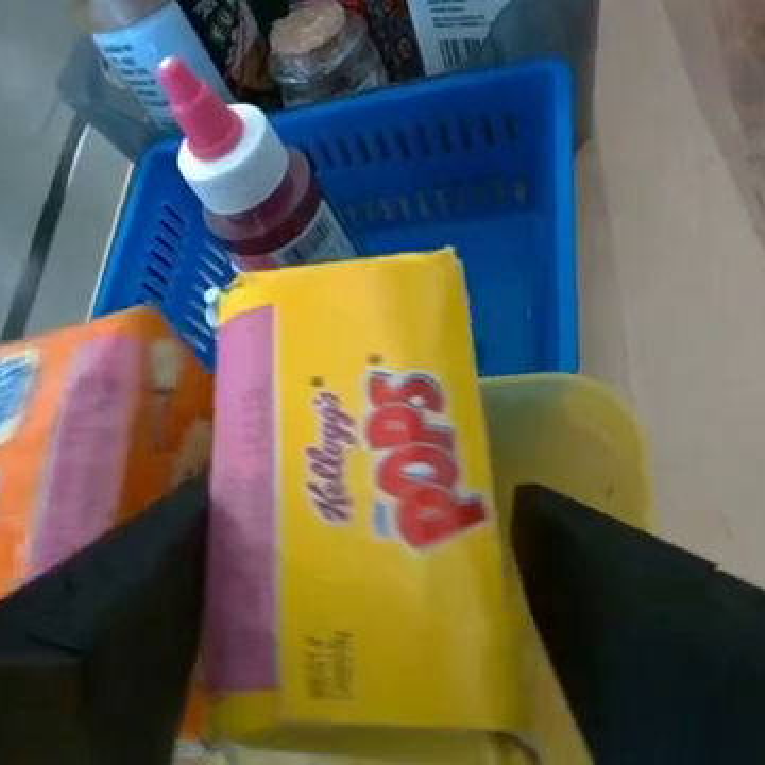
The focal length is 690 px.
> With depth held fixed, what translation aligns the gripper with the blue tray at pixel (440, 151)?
The in-plane displacement between the gripper axis and the blue tray at pixel (440, 151) amounts to 3.6 cm right and 5.1 cm up.
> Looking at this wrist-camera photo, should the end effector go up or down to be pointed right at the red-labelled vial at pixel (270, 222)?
In the camera picture, the vertical way to aim at the red-labelled vial at pixel (270, 222) is up.
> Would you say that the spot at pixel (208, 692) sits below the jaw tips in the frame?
Yes.
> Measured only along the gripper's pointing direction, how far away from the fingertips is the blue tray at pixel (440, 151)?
The remaining forward travel before the fingers are even with the blue tray at pixel (440, 151) is 15.3 cm.
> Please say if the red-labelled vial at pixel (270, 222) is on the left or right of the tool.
The red-labelled vial at pixel (270, 222) lies to the gripper's left.
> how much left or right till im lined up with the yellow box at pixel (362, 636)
Lining my fingers up with the yellow box at pixel (362, 636) takes a sideways move of 0.3 cm left.
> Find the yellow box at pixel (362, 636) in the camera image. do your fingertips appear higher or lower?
The fingertips are higher in the camera image.
